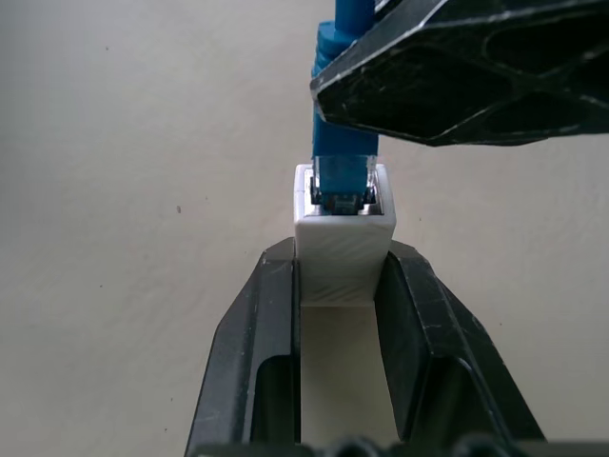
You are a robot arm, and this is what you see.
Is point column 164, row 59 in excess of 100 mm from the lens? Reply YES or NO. YES
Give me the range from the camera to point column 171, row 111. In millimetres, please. ~125 mm
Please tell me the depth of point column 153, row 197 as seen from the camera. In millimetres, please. ~112 mm
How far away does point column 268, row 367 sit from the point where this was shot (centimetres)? ~6.1 cm
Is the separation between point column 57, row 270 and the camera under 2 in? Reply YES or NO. NO
